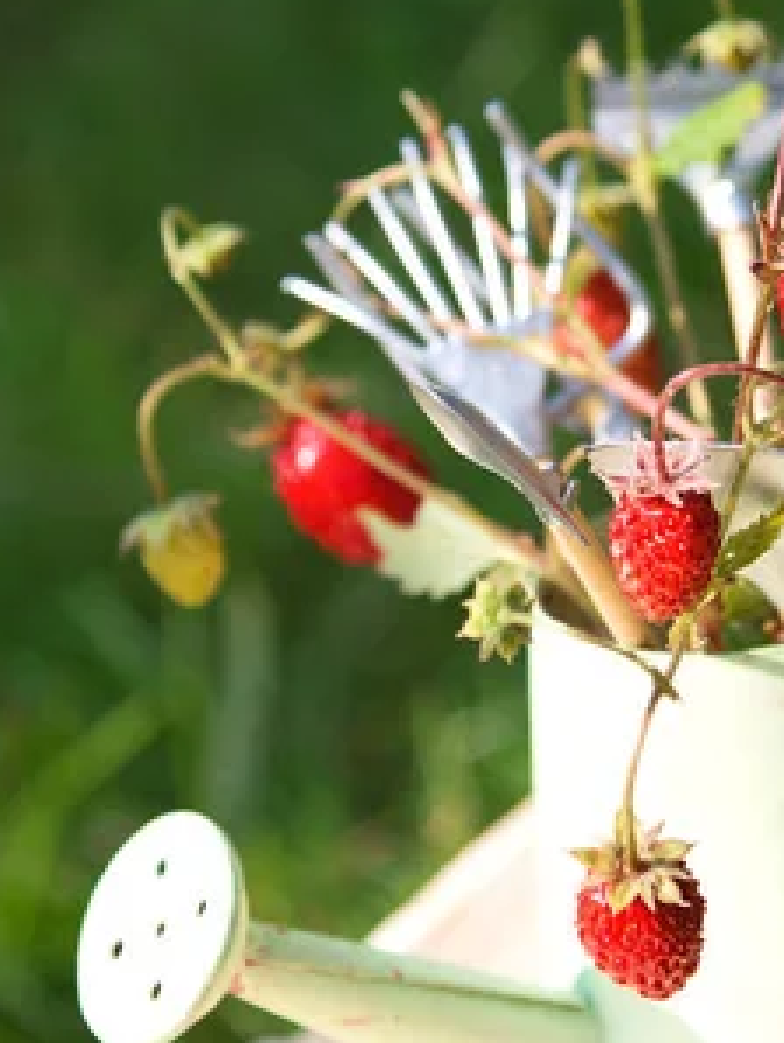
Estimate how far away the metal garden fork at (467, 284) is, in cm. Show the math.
Edge pixels: (326, 219), (634, 432)
Actual span ≈ 4.6 cm
Apparent span = √((634 − 326)² + (432 − 219)²) = 374 px
Focal length ≈ 5830 px
Distance from the camera = focal length × actual span ÷ apparent span = 5830 × 4.6 ÷ 374 = 71.7 cm
